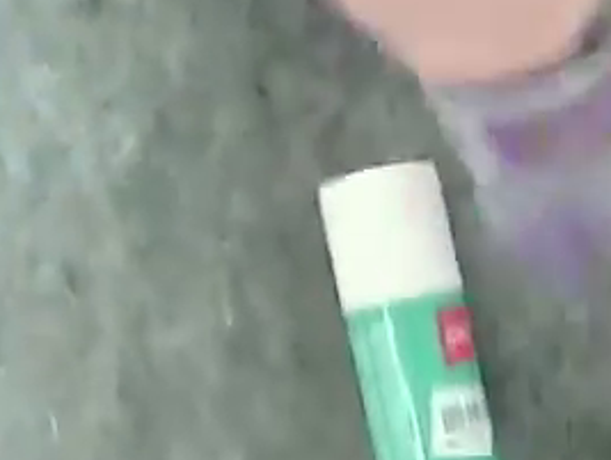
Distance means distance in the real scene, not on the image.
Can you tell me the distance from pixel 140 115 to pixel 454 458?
0.227ft

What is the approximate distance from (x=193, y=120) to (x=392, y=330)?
4.6cm

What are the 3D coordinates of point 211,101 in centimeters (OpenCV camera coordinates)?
(-1.4, -1.9, 15.9)

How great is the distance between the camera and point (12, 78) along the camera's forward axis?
0.16 metres

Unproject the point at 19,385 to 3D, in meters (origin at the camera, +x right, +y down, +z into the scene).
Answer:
(-0.045, 0.025, 0.167)

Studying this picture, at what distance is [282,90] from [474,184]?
32mm

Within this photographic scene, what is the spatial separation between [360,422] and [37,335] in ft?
0.17

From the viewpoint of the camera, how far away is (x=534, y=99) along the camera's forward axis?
15.3cm

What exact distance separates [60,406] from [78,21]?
0.06 metres

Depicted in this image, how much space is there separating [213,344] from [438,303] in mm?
40

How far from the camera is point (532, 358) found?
0.16 meters

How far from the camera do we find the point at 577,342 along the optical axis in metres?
0.15

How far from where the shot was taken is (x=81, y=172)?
163 mm

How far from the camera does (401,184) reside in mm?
139

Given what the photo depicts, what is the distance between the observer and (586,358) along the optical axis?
155mm

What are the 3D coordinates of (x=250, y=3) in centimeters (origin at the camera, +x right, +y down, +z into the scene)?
(-0.8, -3.3, 15.7)

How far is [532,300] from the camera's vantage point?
0.15 m

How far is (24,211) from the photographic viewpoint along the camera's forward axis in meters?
0.16
